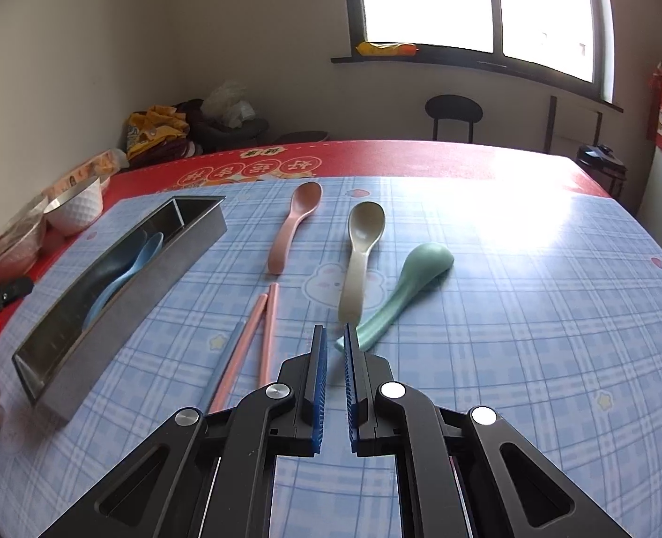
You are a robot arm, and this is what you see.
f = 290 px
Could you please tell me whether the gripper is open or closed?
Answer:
Slightly open
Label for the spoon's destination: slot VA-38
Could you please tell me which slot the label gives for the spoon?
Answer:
VA-38
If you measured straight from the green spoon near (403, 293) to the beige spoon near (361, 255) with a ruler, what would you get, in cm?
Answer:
4.6
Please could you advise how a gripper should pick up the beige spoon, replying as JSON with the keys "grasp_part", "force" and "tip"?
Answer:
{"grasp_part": "handle", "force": "gentle", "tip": "Close the jaws across the narrow handle and avoid knocking the neighbouring green spoon."}
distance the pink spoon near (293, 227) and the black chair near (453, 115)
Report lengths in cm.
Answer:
109.0
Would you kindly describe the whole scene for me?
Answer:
A black two-jaw gripper reaches over a table covered with a blue plaid cloth, with a red covering visible at the far side. Several coloured utensils lie on the cloth near a long metal tray, and some bowls sit at the left edge. In the background there are a window, a dark chair and a pile of bags or cloth against the wall.
